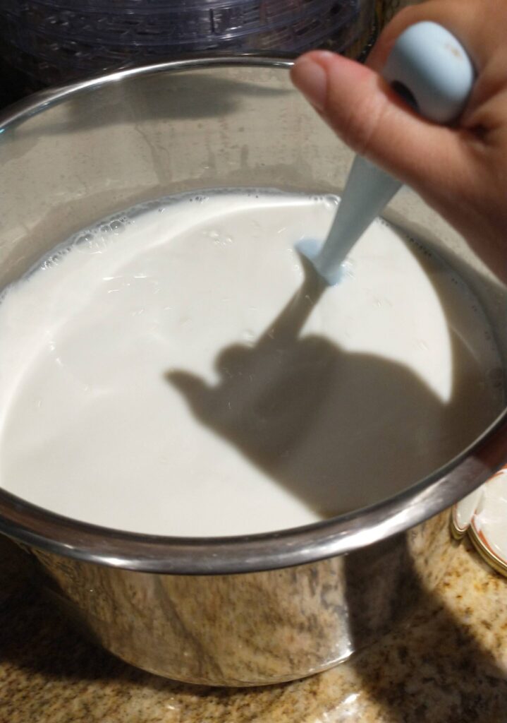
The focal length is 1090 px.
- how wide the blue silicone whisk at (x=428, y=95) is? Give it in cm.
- 3.8 cm
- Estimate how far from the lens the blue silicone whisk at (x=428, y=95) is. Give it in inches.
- The camera is 20.1 in from the blue silicone whisk at (x=428, y=95).
